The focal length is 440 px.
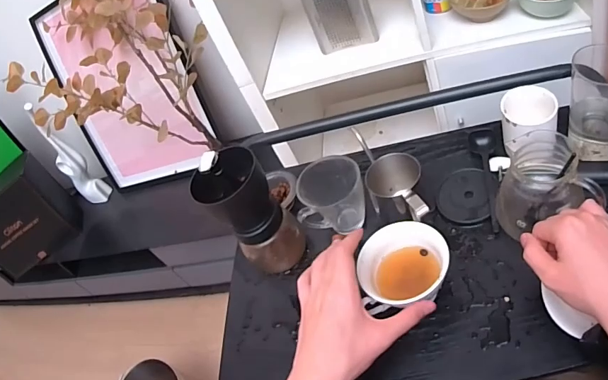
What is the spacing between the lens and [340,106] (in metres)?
1.432

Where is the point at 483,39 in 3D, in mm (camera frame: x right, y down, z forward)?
(349, -298, 771)

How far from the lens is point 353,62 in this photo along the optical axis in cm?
85.7

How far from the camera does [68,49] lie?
3.794 ft

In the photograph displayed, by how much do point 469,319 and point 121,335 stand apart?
1540 mm

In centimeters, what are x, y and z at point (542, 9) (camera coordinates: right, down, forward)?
(47.5, -36.5, 72.8)

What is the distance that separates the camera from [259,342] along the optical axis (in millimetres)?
548

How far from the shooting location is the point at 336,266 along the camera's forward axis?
1.411ft

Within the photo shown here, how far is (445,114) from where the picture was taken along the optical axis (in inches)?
35.06

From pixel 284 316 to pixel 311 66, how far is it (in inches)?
21.56

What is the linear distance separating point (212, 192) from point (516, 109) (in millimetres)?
413

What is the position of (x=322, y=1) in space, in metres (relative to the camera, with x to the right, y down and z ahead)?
(0.029, -0.369, 0.801)

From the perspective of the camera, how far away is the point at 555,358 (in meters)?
0.387

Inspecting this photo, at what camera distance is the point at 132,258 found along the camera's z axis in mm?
1508

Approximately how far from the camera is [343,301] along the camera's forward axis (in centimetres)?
40.2
